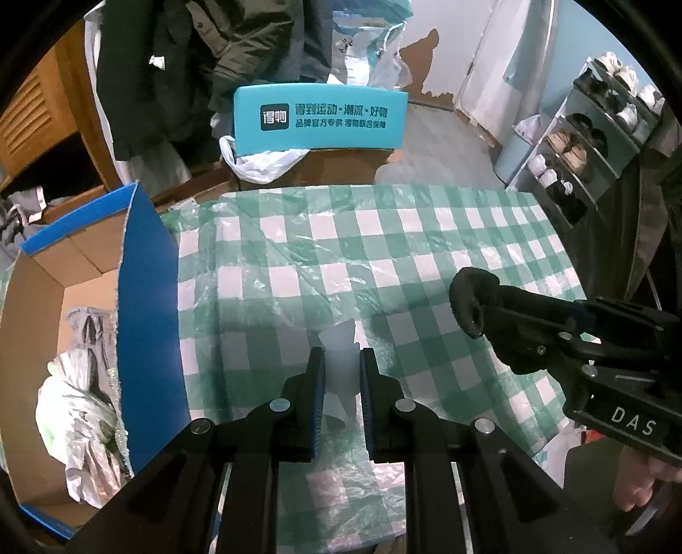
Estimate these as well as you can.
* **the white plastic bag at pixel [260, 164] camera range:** 0.431 meters.
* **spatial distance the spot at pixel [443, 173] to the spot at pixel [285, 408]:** 1.191 meters.
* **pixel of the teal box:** [319, 117]
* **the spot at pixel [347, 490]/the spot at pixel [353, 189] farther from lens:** The spot at pixel [353, 189].
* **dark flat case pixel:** No dark flat case in this image.
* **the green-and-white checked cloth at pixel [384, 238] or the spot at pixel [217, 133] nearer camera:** The green-and-white checked cloth at pixel [384, 238].
